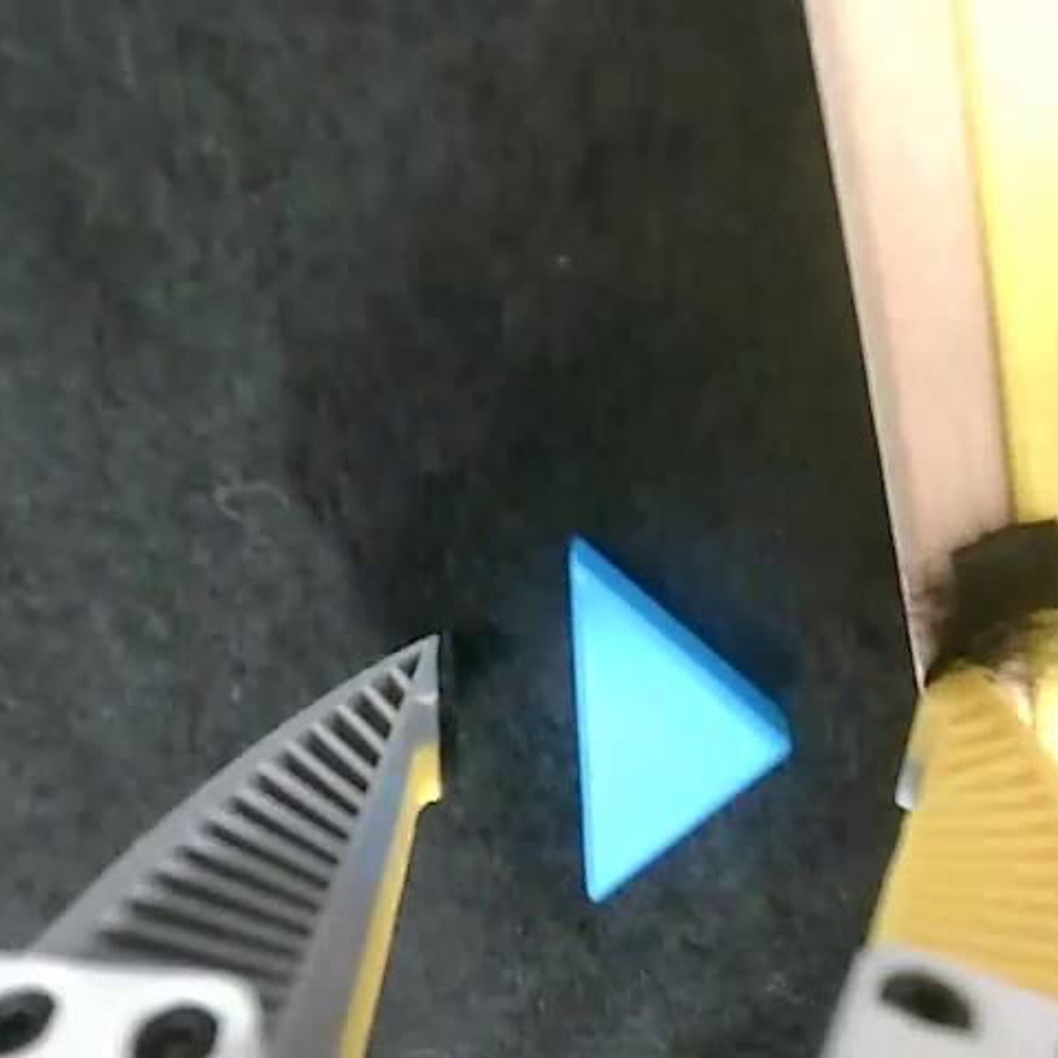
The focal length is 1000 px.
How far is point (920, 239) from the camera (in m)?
0.098
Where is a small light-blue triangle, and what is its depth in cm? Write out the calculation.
Position in the image: (662, 719)
Edges: (575, 720), (780, 708)
Size in pixels = √((780 − 575)² + (720 − 708)²) = 205 px
Physical size ≈ 2.5 cm
Distance from the camera = focal length × physical size / size in pixels = 1000 × 2.5 / 205 = 12.2 cm
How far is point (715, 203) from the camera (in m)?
0.099
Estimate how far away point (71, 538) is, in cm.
11.3
